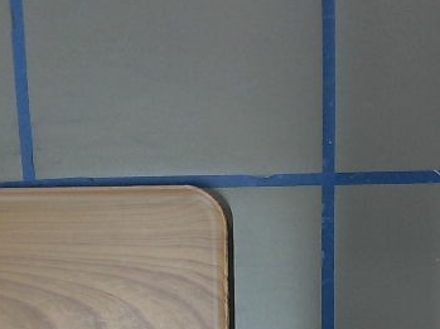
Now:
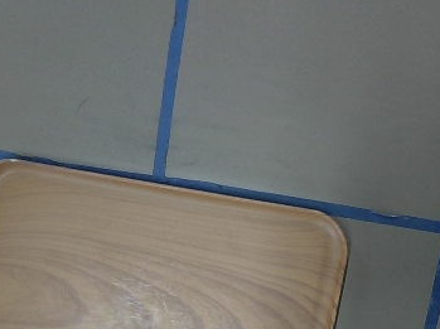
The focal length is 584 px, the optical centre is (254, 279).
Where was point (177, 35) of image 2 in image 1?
[17, 38]
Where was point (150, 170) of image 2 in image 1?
[20, 176]
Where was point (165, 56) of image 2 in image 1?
[10, 60]
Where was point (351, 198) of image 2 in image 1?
[222, 167]
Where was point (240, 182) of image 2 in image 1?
[109, 171]
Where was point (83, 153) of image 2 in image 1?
out of view
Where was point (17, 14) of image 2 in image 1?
out of view
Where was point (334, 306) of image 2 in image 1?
[225, 277]
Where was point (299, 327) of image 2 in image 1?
[197, 304]
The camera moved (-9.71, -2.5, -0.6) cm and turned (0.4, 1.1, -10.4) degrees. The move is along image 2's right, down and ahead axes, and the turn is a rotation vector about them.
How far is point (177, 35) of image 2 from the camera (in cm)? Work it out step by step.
In image 1: (17, 38)
Lens distortion: small
Corrected for the turn = (17, 38) rotated by (-0.4, -1.1, 10.4) degrees = (52, 1)
Parallax in x = 52 - 177 = -125 px
Pixels from centre = 52 - 254 = -202 px
Depth = (focal length × move right - pixels from centre × move ahead) / parallax = (584 × (-9.71) - (-202) × (-0.6)) / (-125) = (-5670.64 - 121.2) / (-125) = -5791.84 / (-125) = 46.3 cm
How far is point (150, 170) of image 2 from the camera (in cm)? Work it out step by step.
In image 1: (20, 176)
Lens distortion: small
Corrected for the turn = (20, 176) rotated by (-0.4, -1.1, 10.4) degrees = (30, 138)
Parallax in x = 30 - 150 = -120 px
Pixels from centre = 30 - 254 = -224 px
Depth = (focal length × move right - pixels from centre × move ahead) / parallax = (584 × (-9.71) - (-224) × (-0.6)) / (-120) = (-5670.64 - 134.4) / (-120) = -5805.04 / (-120) = 48.4 cm
